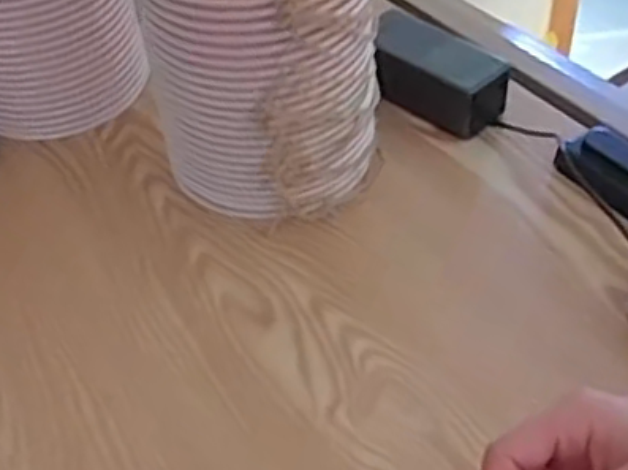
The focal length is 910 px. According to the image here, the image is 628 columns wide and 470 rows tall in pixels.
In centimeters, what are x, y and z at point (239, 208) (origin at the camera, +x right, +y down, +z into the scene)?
(-5.6, -2.0, 68.5)

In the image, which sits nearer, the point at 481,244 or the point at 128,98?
the point at 481,244

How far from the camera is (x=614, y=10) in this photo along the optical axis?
88.07 inches

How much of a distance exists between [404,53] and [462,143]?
0.088 m

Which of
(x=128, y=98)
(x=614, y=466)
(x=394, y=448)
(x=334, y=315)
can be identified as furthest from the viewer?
(x=128, y=98)

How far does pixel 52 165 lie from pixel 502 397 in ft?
1.354

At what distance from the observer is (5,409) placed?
57.8 centimetres

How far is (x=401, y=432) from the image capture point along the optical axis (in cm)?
55.7

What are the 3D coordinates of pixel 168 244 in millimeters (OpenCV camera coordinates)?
(-109, 7, 681)

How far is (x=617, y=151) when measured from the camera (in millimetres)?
691

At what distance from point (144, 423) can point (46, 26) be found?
0.347 meters

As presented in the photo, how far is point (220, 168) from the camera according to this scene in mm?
673

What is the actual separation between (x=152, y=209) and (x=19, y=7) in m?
0.188

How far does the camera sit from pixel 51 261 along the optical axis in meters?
0.677

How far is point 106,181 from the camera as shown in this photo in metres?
0.734

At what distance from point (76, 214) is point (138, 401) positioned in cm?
19.3

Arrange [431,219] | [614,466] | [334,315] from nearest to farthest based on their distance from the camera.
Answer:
[614,466] < [334,315] < [431,219]

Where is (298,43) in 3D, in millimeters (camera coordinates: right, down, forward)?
(-10, -120, 590)

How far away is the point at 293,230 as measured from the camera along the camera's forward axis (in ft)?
2.235

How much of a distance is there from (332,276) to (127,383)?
0.164m

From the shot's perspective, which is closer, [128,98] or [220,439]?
[220,439]

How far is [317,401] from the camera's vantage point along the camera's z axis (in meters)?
0.575

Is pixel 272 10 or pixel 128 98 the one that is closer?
pixel 272 10
